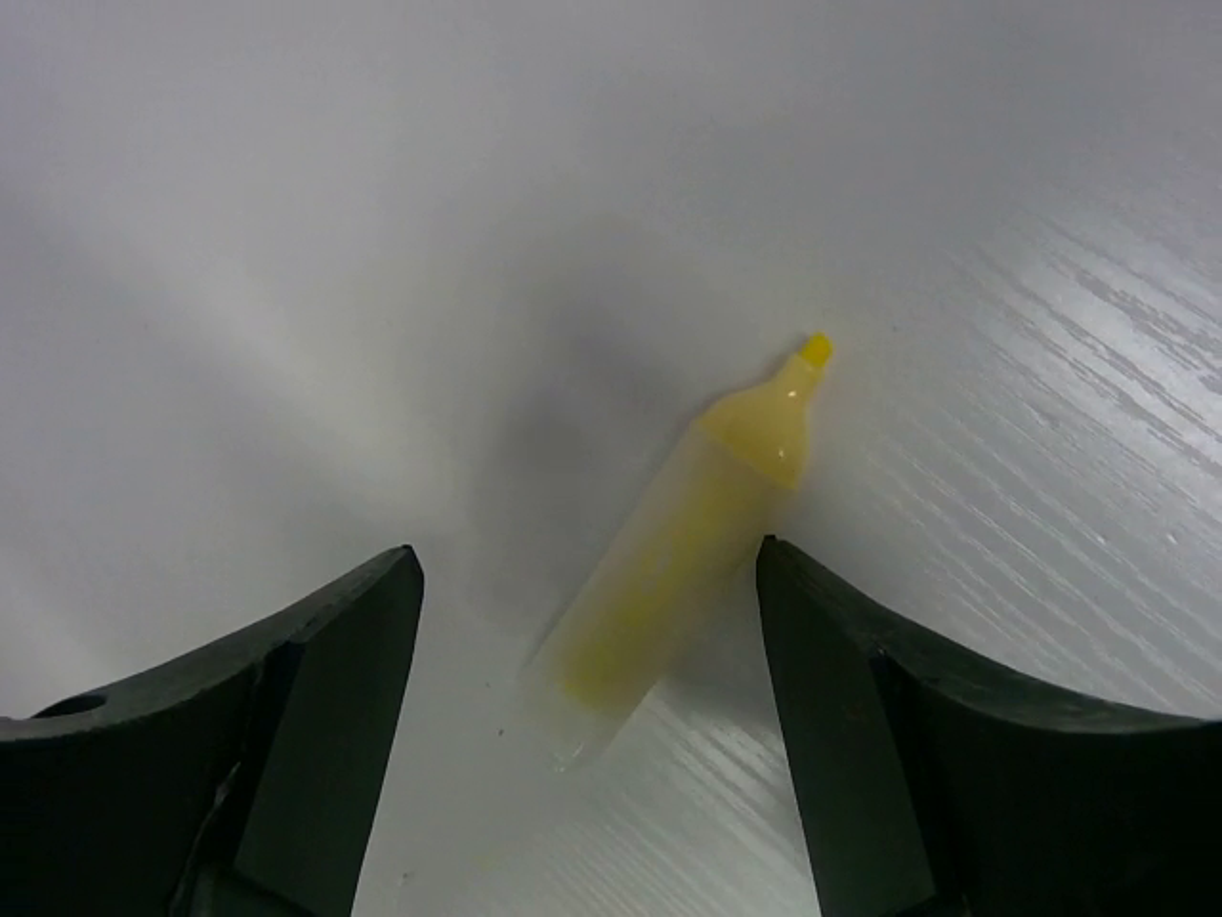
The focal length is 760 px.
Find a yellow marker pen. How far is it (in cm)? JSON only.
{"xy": [697, 524], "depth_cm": 15.0}
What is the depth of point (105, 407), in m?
0.208
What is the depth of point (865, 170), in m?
0.136
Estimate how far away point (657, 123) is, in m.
0.148
